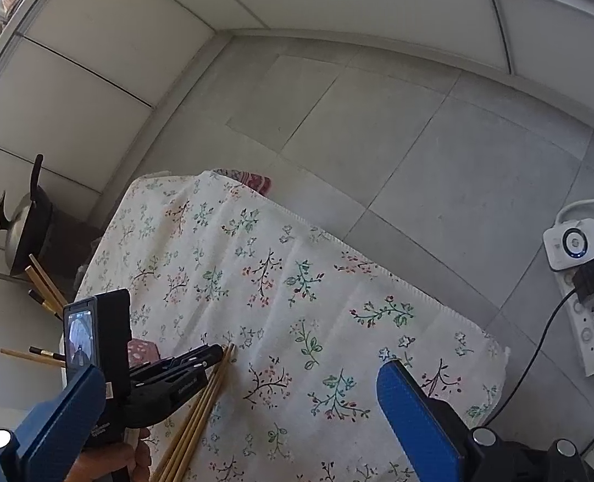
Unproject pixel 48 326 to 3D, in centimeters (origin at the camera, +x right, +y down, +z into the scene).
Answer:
(-84.4, 28.0, 90.3)

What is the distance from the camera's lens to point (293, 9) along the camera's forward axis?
713mm

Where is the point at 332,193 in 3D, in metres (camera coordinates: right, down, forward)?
(0.073, -0.095, 0.676)

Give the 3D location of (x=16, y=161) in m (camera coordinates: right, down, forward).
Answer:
(-0.998, -0.329, 0.900)

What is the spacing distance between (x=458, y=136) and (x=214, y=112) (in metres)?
0.801

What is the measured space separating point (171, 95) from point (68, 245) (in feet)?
2.310

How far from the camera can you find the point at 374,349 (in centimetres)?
25.4

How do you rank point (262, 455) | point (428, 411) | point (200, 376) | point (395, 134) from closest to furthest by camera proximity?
point (428, 411) < point (200, 376) < point (262, 455) < point (395, 134)

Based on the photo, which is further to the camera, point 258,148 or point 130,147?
point 130,147

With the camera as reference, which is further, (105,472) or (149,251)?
(149,251)

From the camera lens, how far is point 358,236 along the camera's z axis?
2.007 ft

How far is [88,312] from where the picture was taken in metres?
0.210

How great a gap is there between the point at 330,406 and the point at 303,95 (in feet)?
2.556

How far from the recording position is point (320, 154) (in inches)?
28.87

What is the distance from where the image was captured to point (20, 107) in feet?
2.704

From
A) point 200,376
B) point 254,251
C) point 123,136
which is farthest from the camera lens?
point 123,136

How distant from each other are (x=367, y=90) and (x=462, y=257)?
0.439 metres

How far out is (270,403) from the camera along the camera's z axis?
291 millimetres

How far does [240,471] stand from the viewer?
0.274m

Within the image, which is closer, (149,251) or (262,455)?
(262,455)

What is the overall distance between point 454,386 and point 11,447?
0.824ft

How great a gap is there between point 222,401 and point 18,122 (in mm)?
1200

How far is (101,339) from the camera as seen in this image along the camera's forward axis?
0.198 metres
